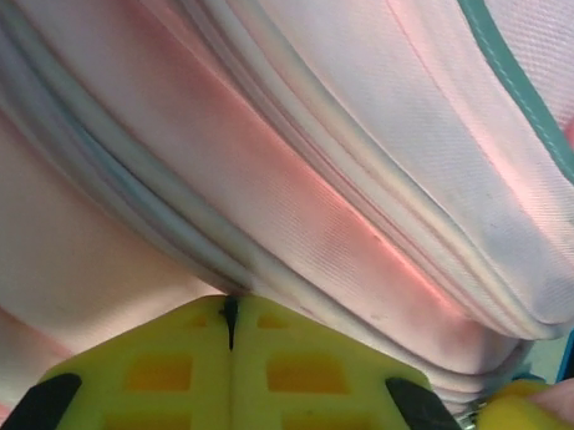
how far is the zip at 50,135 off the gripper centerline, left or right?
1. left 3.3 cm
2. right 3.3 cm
1
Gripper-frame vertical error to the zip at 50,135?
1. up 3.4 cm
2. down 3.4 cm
1
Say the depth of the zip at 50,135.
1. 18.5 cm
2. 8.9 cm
2
